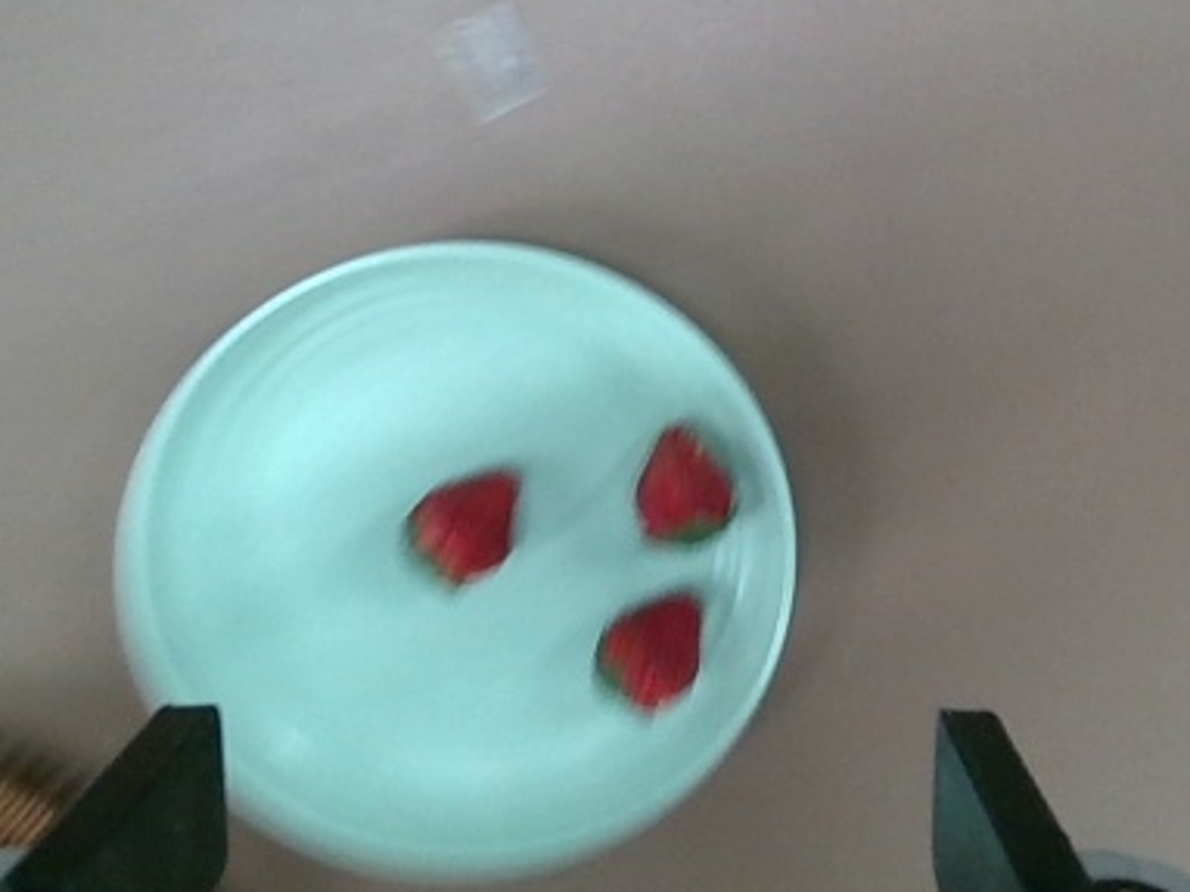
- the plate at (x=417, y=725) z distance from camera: 15.1 in
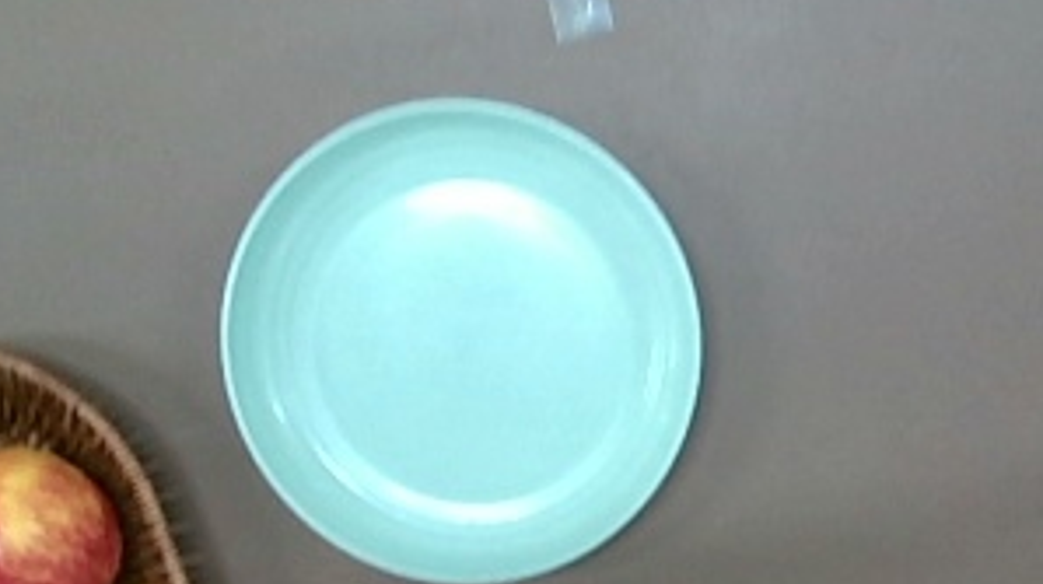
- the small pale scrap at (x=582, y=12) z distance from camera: 21.9 in
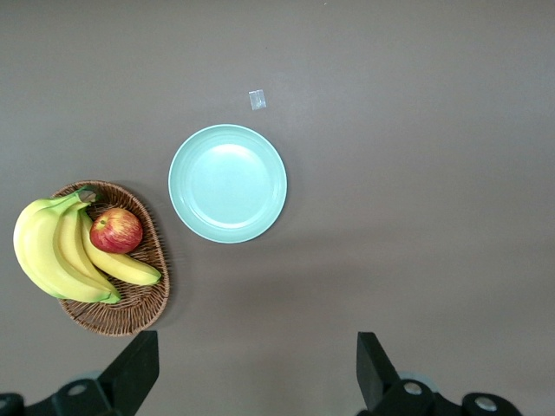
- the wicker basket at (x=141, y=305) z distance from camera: 23.8 in
